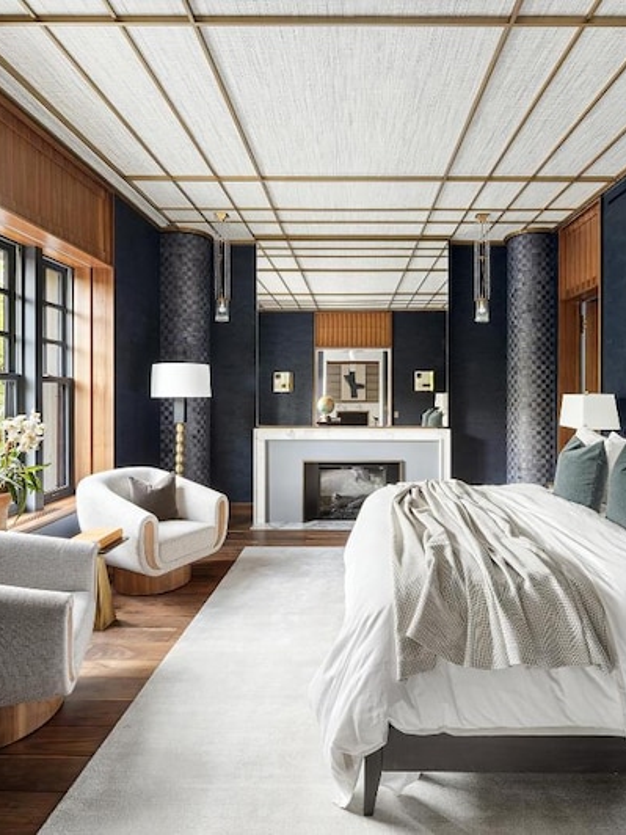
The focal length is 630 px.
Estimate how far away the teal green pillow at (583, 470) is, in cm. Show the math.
Opposite edges: (598, 438), (598, 511)
Actual size ≈ 38.5 cm
Size in the image = 511 - 438 = 73 px
Distance from the camera = focal length · actual size / size in the image = 630 · 38.5 / 73 = 332.3 cm
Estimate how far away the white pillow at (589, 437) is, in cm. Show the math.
Opposite edges: (575, 430), (604, 442)
Actual size ≈ 18.6 cm
Size in the image = √((604 - 575)² + (442 - 430)²) = 31 px
Distance from the camera = focal length · actual size / size in the image = 630 · 18.6 / 31 = 378.0 cm
